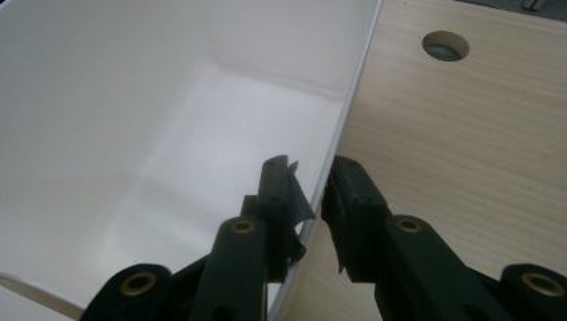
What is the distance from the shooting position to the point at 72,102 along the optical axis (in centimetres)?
21.2

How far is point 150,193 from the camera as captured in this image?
25.5 centimetres

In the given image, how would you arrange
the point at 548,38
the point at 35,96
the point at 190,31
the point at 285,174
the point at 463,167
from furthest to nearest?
1. the point at 548,38
2. the point at 190,31
3. the point at 463,167
4. the point at 35,96
5. the point at 285,174

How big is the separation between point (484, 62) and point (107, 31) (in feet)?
1.179

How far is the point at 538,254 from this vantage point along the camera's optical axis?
21.3 cm

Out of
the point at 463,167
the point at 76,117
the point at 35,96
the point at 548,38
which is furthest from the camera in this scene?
the point at 548,38

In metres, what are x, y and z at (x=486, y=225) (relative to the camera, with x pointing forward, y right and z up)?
(0.226, 0.159, -0.051)

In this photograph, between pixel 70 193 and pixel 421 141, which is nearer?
pixel 70 193

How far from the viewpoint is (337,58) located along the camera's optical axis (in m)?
0.267

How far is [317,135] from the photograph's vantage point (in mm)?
273

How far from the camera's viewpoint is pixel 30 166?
0.198m

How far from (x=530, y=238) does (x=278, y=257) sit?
0.239 meters

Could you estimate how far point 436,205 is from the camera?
9.29 inches

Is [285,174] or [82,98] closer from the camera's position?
[285,174]

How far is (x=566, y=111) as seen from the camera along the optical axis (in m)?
0.271

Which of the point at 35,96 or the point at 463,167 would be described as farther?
the point at 463,167

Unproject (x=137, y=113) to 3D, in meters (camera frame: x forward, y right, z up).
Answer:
(0.256, -0.129, 0.042)

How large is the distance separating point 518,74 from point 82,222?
1.410ft

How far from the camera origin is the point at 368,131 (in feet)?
0.900

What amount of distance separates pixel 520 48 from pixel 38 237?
479 millimetres

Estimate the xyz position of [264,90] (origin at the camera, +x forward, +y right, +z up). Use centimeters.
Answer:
(30.2, -2.0, 7.3)

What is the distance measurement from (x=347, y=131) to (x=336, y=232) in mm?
202

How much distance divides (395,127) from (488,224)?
4.30 inches
